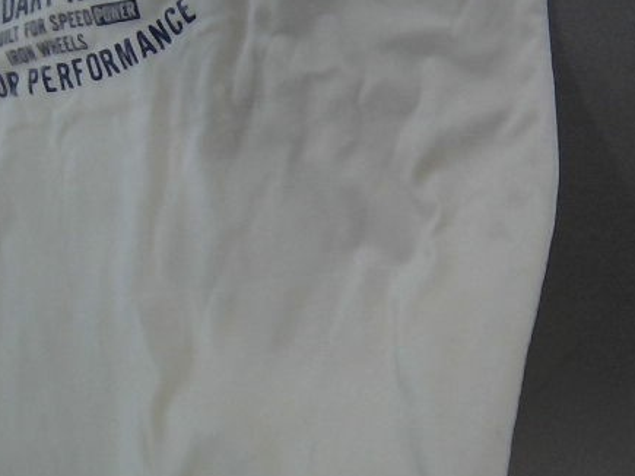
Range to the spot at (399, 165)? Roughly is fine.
Approx. 23 cm.

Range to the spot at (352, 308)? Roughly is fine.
Approx. 24 cm.

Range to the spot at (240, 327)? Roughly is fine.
Approx. 25 cm.

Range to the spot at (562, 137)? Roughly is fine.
Approx. 21 cm.

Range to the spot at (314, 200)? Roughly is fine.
Approx. 24 cm.

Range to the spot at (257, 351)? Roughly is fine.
Approx. 25 cm.

